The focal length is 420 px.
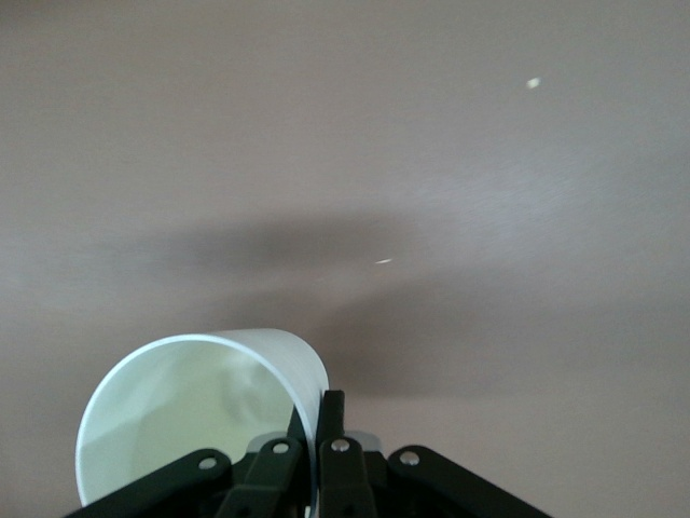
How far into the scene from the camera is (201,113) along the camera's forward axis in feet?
0.806

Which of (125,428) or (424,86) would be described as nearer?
(125,428)

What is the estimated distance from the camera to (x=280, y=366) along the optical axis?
0.131 m

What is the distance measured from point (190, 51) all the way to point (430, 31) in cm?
13.9

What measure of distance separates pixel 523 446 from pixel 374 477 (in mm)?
168

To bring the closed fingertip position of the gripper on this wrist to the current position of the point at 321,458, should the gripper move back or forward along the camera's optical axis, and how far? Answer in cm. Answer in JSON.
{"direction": "back", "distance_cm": 5.2}

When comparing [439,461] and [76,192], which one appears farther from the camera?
[76,192]

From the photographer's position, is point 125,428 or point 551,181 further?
point 551,181

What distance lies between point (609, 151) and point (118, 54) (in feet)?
0.945

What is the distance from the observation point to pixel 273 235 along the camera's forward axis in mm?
246

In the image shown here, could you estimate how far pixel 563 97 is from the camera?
0.223m

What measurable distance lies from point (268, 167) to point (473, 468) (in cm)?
21.3

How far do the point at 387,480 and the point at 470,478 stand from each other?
0.021m

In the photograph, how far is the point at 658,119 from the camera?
0.716ft

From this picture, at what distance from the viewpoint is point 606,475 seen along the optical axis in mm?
234

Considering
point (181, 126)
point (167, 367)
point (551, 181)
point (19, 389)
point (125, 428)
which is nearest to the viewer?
point (125, 428)

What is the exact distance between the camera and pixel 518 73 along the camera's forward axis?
0.224 meters

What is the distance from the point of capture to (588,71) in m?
0.220

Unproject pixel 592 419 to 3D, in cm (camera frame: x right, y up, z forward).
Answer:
(13.8, -8.9, 23.3)

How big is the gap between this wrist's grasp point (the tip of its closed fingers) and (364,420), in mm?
93

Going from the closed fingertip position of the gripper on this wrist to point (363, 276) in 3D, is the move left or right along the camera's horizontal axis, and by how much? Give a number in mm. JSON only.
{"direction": "right", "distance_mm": 20}

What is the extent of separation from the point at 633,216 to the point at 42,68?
1.169ft

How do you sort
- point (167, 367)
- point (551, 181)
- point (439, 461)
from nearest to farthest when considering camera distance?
1. point (439, 461)
2. point (167, 367)
3. point (551, 181)

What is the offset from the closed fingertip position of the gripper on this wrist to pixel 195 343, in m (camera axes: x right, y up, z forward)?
(-0.055, 0.024, 0.015)

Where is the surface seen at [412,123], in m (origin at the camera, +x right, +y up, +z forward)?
(0.036, 0.077, 0.233)

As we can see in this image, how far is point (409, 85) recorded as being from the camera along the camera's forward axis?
0.231 m

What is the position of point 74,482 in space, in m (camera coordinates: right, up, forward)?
(-0.180, -0.147, 0.273)
